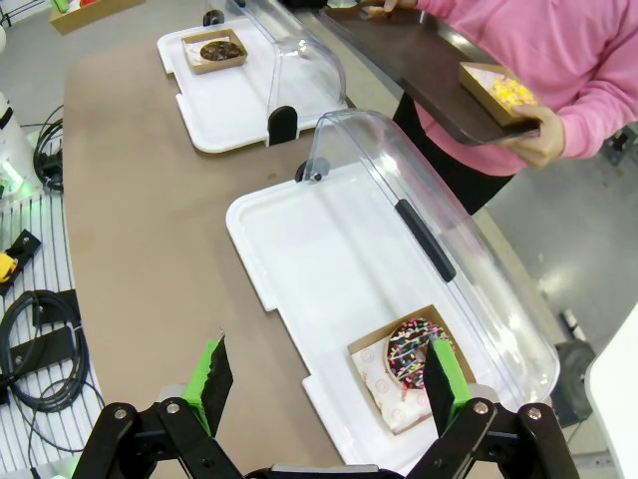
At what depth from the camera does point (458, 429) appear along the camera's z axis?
8.0 centimetres

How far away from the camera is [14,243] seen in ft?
1.886

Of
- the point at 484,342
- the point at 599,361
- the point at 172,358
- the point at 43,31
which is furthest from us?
the point at 43,31

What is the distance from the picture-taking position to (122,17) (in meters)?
2.271

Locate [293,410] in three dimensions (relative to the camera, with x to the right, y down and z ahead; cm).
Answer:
(-3.2, 20.6, 42.2)

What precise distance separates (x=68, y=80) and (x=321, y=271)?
77.0 centimetres

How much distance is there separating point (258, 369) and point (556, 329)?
71.02 inches

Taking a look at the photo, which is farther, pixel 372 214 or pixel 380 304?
pixel 372 214

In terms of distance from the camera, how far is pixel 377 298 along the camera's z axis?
1.665 feet

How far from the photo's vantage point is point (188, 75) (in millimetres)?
686

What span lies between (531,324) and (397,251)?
0.252 m

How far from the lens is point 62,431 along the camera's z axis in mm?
452

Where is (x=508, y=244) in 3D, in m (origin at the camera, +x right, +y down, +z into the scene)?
(1.051, -0.012, 1.807)

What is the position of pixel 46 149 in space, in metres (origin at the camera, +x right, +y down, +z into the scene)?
(-0.691, -0.248, 0.700)

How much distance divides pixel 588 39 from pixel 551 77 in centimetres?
10.1

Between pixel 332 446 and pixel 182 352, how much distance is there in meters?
0.227

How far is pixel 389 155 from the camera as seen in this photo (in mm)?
412

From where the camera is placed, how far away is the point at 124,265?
47.6 centimetres

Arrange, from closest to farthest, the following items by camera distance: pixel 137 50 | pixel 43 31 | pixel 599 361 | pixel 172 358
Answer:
1. pixel 172 358
2. pixel 599 361
3. pixel 137 50
4. pixel 43 31

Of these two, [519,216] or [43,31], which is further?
[43,31]

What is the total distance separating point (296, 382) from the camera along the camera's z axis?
1.445 ft

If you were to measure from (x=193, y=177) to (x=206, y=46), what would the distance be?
37.5cm

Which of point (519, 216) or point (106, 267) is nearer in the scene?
point (106, 267)
